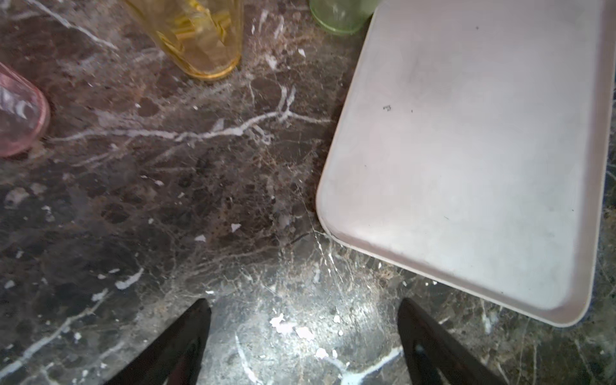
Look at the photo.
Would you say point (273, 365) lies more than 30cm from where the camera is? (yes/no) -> No
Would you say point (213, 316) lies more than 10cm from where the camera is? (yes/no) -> Yes
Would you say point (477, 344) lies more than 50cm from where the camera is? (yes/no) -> No
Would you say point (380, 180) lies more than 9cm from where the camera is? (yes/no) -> Yes
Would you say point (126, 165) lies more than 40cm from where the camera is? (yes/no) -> No
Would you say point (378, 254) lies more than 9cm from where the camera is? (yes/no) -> Yes
